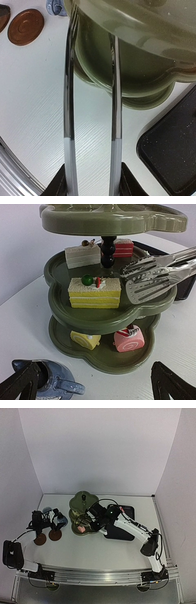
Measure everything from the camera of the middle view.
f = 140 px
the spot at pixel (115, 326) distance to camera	16.6 cm
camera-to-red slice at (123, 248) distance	27.2 cm
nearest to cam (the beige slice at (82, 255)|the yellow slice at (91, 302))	the yellow slice
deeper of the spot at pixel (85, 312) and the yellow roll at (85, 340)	the yellow roll at (85, 340)
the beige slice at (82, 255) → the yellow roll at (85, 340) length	16.3 cm
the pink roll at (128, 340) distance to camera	24.8 cm
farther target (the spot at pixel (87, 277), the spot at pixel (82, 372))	the spot at pixel (82, 372)
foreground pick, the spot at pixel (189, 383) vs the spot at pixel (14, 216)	the spot at pixel (189, 383)
